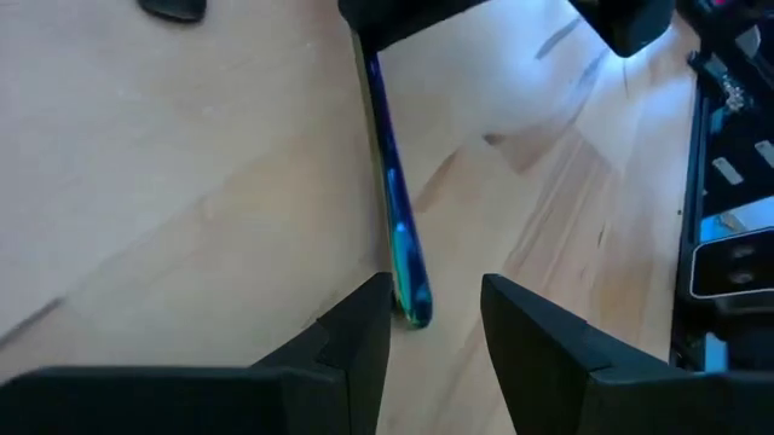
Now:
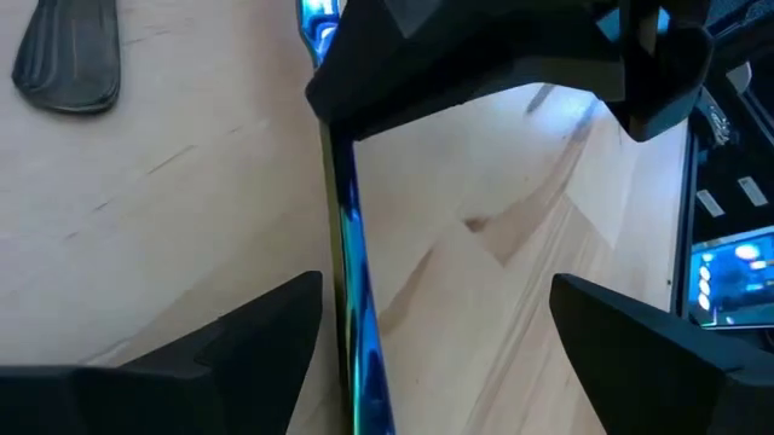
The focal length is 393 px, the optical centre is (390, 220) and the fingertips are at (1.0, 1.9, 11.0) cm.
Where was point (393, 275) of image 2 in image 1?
[424, 168]
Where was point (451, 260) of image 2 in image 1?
[473, 165]
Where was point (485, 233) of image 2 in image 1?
[502, 147]
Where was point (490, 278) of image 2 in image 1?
[508, 183]
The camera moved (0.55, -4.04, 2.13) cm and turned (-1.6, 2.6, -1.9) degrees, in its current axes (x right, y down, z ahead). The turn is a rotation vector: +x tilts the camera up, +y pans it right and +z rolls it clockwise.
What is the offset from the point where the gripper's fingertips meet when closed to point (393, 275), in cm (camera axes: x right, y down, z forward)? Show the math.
Same point in image 1: (424, 168)
Lens distortion: small
Without the rotation = (424, 168) rotated by (1.6, -2.6, 1.9) degrees = (408, 158)
Disparity in y = 158 − 275 = -117 px
Pixels from centre = 158 − 220 = -62 px
Depth = (focal length × move down − pixels from centre × move ahead) / disparity = (393 × (-4.04) − (-62) × 2.13) / (-117) = (-1587.72 − (-132.06)) / (-117) = -1455.66 / (-117) = 12.4 cm
Right of the camera = (x − centre x) × depth / focal length = (393 − 390) × 12.4 / 393 = 0.1 cm
Down from the camera = (y − centre y) × depth / focal length = (275 − 220) × 12.4 / 393 = 1.7 cm
Offset = (right, down, depth) − fingertips = (0.1, 1.7, 12.4) − (1.0, 1.9, 11.0) = (-0.9, -0.2, 1.4) cm
If I closed now, would that point be between the fingertips? no
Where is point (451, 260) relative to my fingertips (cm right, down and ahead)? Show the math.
Same point in image 1: (473, 165)
Lens distortion: small
Without the rotation = (473, 165) rotated by (1.6, -2.6, 1.9) degrees = (457, 157)
Disparity in y = 157 − 260 = -103 px
Pixels from centre = 157 − 220 = -63 px
Depth = (focal length × move down − pixels from centre × move ahead) / disparity = (393 × (-4.04) − (-63) × 2.13) / (-103) = (-1587.72 − (-134.19)) / (-103) = -1453.53 / (-103) = 14.1 cm
Right of the camera = (x − centre x) × depth / focal length = (451 − 390) × 14.1 / 393 = 2.2 cm
Down from the camera = (y − centre y) × depth / focal length = (260 − 220) × 14.1 / 393 = 1.4 cm
Offset = (right, down, depth) − fingertips = (2.2, 1.4, 14.1) − (1.0, 1.9, 11.0) = (1.2, -0.5, 3.1) cm
If I closed now, would that point be between the fingertips? no
